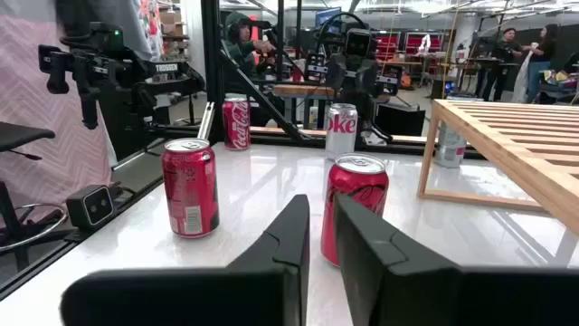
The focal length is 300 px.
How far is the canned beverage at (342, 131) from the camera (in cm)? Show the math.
Real span: about 6.3 cm
Opposite edges: (327, 131), (355, 131)
Span in pixels = 355 - 327 = 28 px
Distance from the camera = focal length * real span / span in pixels = 300 * 6.3 / 28 = 67.5 cm
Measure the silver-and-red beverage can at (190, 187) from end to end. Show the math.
Real span: about 12.8 cm
Opposite edges: (187, 138), (194, 237)
Span in pixels = sqrt((194 - 187)^2 + (237 - 138)^2) = 99 px
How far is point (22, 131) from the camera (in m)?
1.563
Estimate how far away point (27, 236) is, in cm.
165.9
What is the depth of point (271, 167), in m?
0.649
